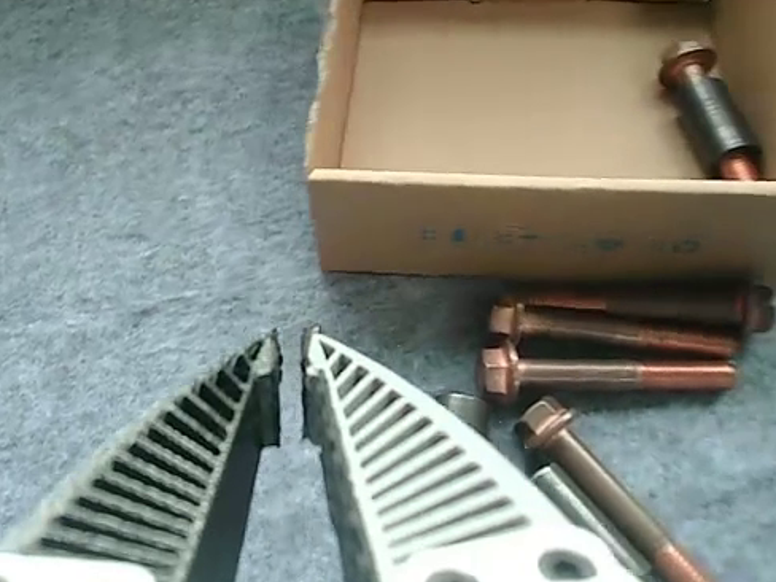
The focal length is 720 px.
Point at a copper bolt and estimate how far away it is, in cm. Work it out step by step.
Location: (514, 320)
Edge pixels: (490, 317), (734, 353)
Size in the image = sqrt((734 - 490)**2 + (353 - 317)**2) = 247 px
Actual size ~ 7.3 cm
Depth = focal length * actual size / size in the image = 720 * 7.3 / 247 = 21.3 cm
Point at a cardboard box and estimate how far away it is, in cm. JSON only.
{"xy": [492, 134], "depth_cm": 27.9}
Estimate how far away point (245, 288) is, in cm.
25.2
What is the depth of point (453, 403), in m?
0.21
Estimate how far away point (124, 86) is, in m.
0.32
